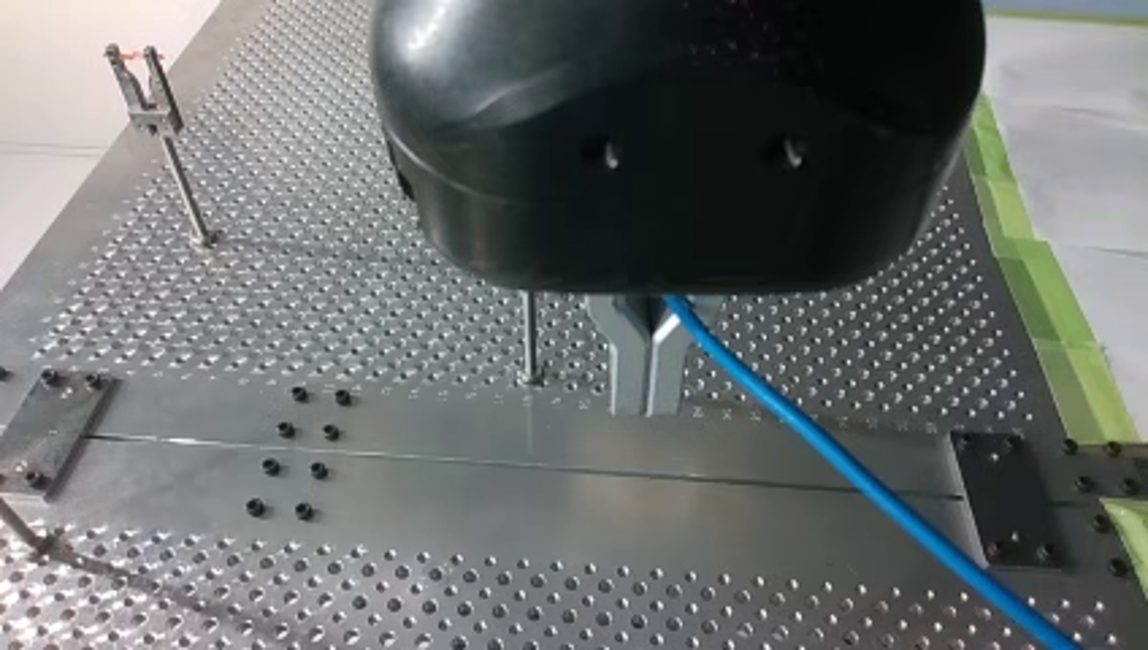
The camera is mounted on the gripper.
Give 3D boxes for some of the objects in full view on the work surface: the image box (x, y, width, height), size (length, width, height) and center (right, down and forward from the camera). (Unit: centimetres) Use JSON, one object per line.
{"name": "thin metal post", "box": [520, 292, 22, 93], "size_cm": [3.6, 1.3, 4.9], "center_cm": [-3.1, 1.1, 57.9]}

